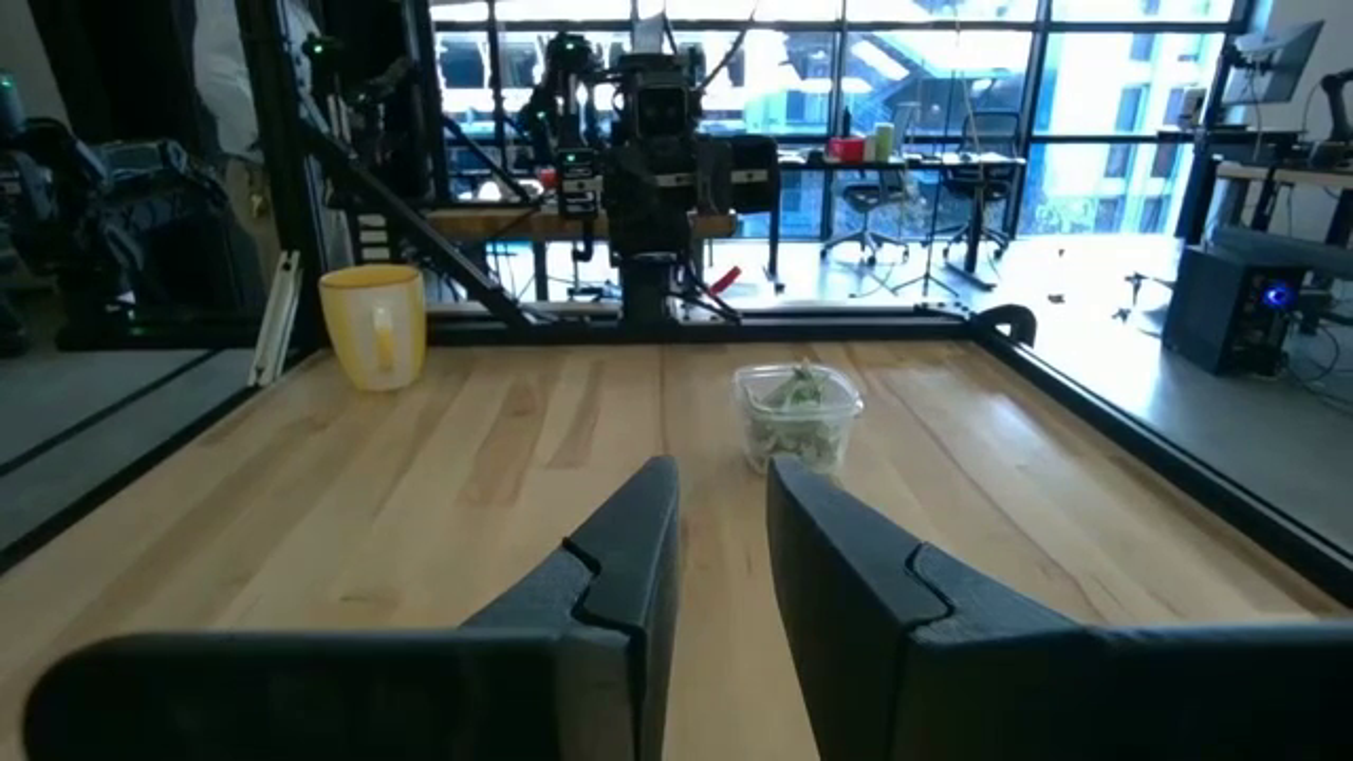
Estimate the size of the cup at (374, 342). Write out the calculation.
Real size ≈ 11.9 cm
Edge pixels: (370, 265), (377, 389)
Size in the image = √((377 - 370)² + (389 - 265)²) = 124 px
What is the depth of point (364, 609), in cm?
35.5
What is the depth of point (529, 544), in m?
0.409
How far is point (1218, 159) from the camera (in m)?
3.448
